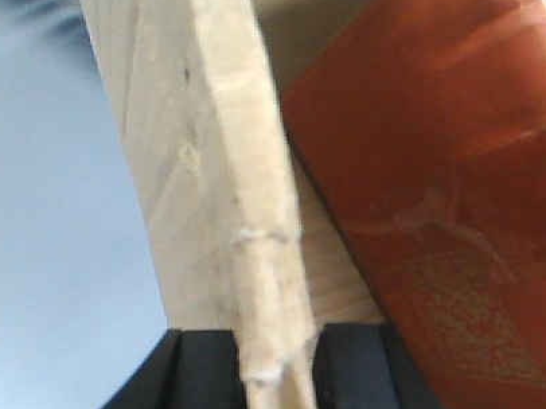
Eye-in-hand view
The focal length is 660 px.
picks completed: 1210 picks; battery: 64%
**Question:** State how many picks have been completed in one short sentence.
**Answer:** 1210 picks have been completed.

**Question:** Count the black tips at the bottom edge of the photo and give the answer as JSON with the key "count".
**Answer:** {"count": 2}

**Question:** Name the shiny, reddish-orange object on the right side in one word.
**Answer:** Packet

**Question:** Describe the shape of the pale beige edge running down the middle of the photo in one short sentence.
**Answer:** It is a long, narrow strip.

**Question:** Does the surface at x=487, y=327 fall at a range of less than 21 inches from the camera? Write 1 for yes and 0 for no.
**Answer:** 1

